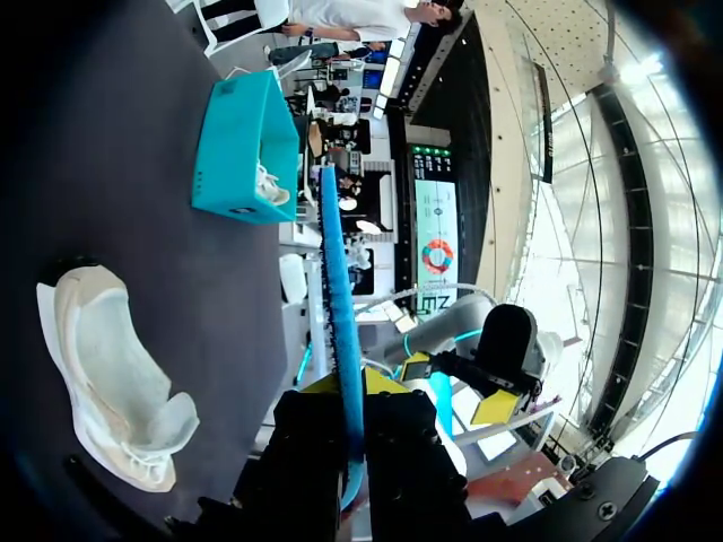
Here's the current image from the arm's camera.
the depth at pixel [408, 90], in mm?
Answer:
5751 mm
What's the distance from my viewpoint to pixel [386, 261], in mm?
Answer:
7139 mm
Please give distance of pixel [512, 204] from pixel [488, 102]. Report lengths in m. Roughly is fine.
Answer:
2.83 m
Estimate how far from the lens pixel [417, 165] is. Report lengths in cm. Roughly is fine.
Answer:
647 cm
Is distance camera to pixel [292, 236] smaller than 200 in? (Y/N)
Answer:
Y
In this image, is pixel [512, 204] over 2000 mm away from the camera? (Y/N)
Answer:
Y
